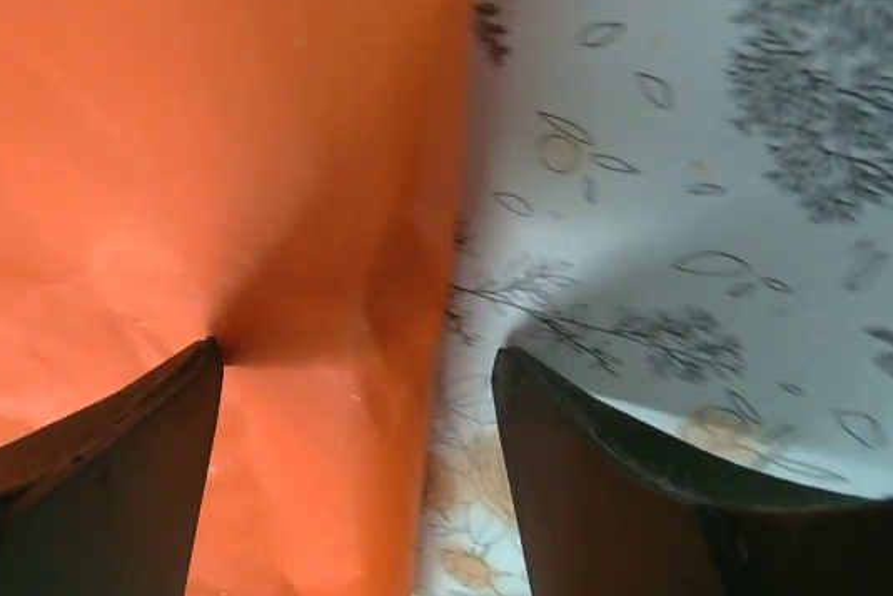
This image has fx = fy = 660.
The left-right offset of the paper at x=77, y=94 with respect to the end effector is 5.7 centimetres left.
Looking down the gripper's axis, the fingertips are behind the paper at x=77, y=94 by 3.2 centimetres.
